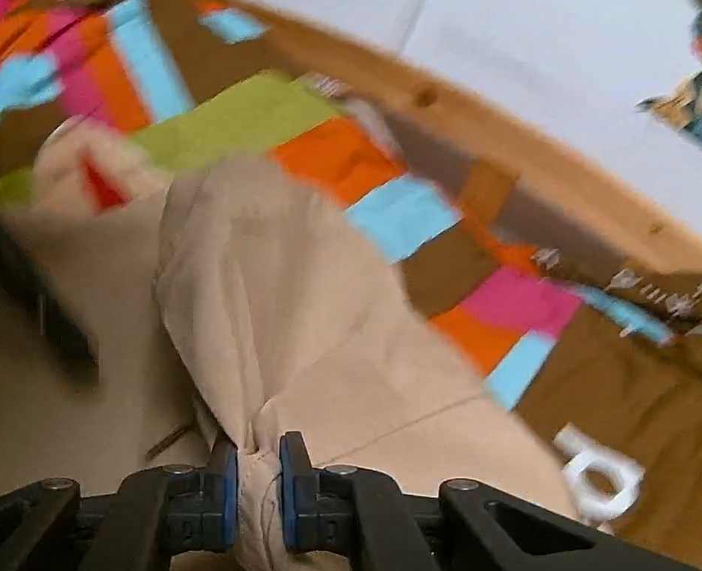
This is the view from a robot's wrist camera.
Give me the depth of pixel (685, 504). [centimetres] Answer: About 29.7 centimetres from the camera.
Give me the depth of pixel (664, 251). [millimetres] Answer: It's about 489 millimetres away.
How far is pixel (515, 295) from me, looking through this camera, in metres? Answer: Roughly 0.485 metres.
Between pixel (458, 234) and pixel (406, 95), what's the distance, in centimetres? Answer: 17.8 centimetres or so.
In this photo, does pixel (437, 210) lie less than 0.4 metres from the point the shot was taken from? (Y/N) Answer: N
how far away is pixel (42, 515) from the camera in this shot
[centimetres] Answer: It's 6.6 centimetres away.
